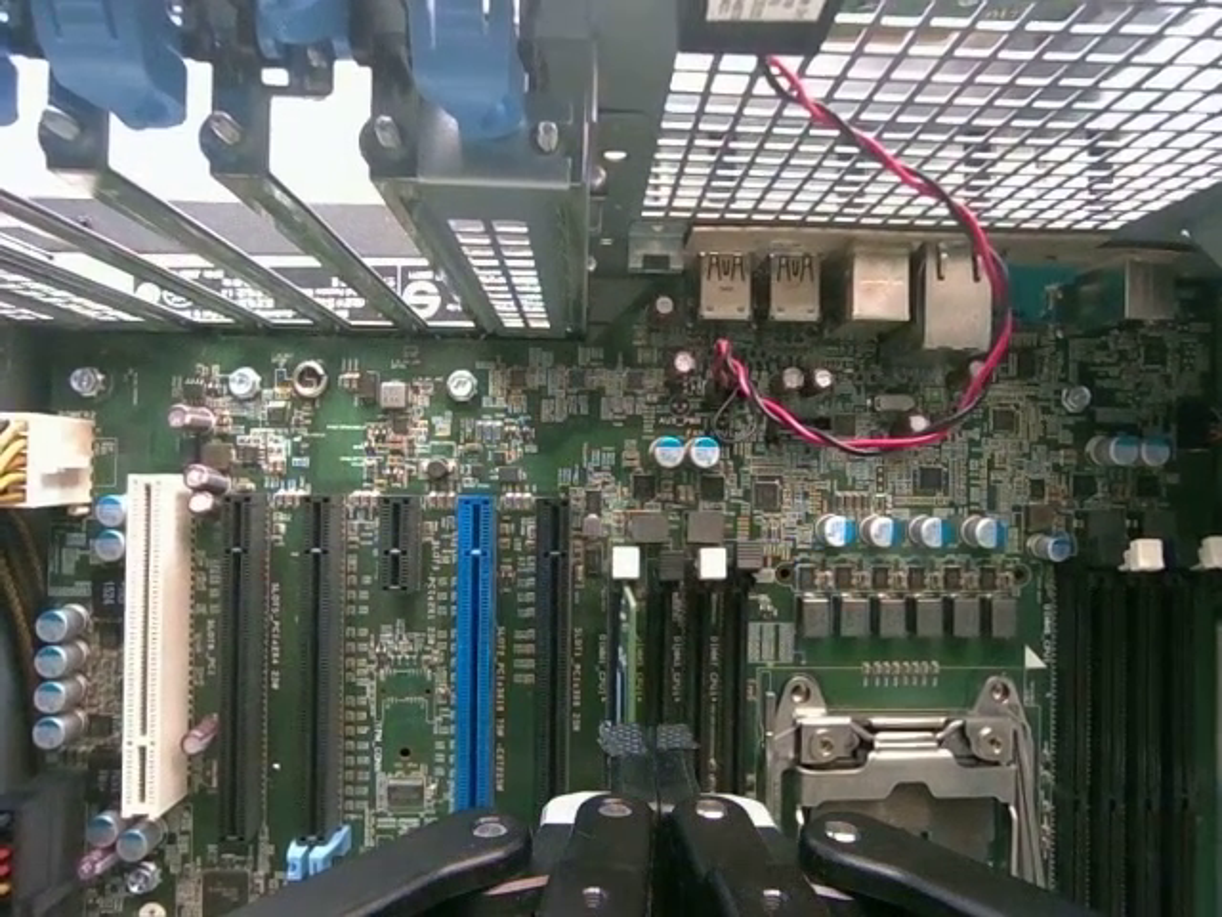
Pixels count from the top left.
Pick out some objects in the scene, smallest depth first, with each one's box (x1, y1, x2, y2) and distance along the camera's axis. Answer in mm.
- blue plastic latch: [29, 0, 187, 130]; 84 mm
- blue plastic latch: [409, 0, 525, 139]; 85 mm
- white power connector: [0, 413, 94, 508]; 188 mm
- blue plastic latch: [286, 841, 309, 883]; 190 mm
- blue plastic latch: [307, 825, 351, 877]; 190 mm
- green motherboard: [50, 313, 1212, 917]; 206 mm

